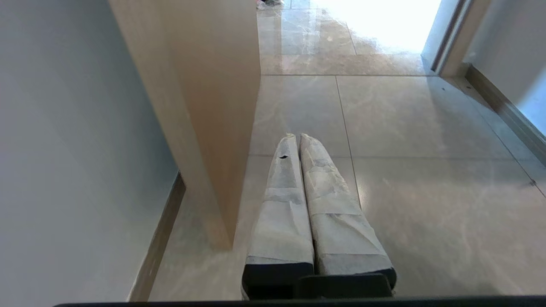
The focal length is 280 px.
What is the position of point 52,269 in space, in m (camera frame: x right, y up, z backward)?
(-0.353, -0.177, -0.446)

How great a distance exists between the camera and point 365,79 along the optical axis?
1475mm

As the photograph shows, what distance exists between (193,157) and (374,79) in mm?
1241

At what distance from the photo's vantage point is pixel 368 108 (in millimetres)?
1295

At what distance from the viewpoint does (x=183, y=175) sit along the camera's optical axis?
563mm

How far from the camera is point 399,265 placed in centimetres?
77.0

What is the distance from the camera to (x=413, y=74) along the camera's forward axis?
1.496m

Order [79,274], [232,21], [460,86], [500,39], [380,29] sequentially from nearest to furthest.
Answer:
[79,274], [232,21], [500,39], [460,86], [380,29]

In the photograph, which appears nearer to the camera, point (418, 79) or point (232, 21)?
point (232, 21)

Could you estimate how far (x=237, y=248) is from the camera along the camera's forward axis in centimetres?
82.4

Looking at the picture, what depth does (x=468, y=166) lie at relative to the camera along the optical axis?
1.027 metres

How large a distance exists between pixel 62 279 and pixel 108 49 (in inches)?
17.21

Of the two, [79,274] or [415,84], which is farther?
[415,84]

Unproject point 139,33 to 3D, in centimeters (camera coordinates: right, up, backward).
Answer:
(-17.2, 16.2, -35.8)

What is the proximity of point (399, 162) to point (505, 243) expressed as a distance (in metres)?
0.390

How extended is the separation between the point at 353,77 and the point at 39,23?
1345 millimetres

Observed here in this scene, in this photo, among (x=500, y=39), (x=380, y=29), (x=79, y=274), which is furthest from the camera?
(x=380, y=29)

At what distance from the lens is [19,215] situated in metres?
0.388

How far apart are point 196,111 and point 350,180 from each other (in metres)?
0.663

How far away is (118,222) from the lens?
0.622 metres

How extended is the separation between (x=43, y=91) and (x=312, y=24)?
1.956m

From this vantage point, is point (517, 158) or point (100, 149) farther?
point (517, 158)

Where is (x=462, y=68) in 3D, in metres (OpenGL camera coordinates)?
(0.973, 0.468, -1.431)
